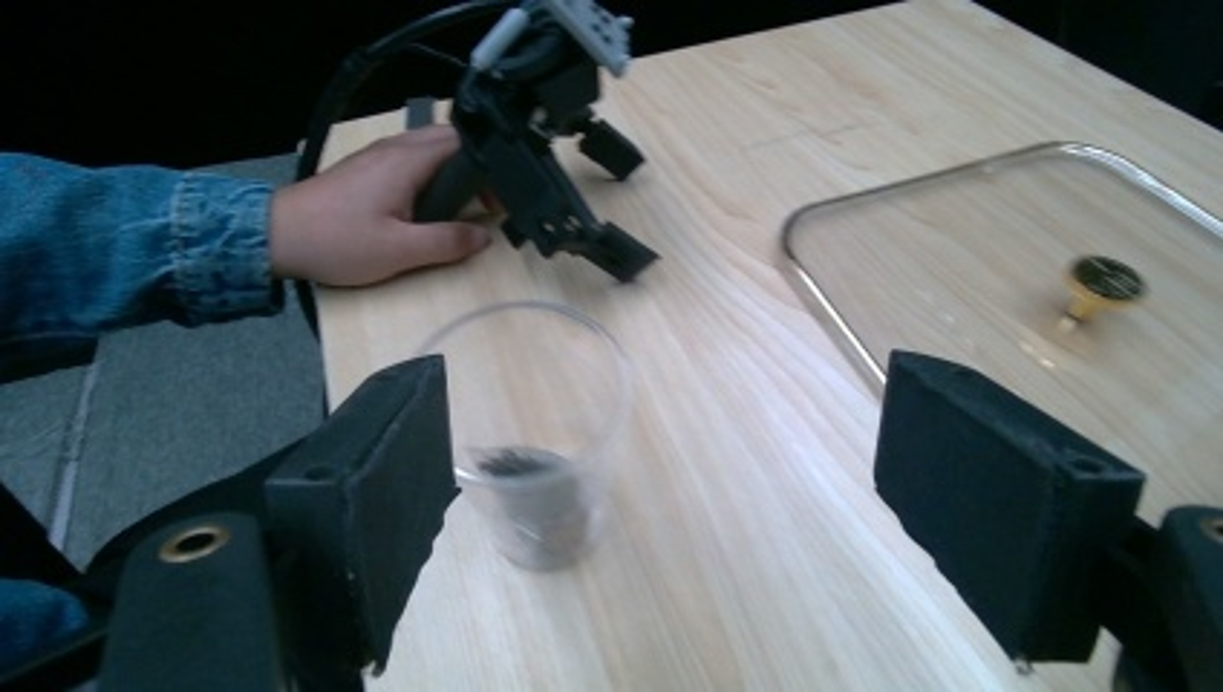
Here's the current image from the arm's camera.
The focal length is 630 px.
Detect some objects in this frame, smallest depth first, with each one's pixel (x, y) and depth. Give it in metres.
gold metal knob: [1097, 284], 0.303 m
clear tray: [967, 263], 0.354 m

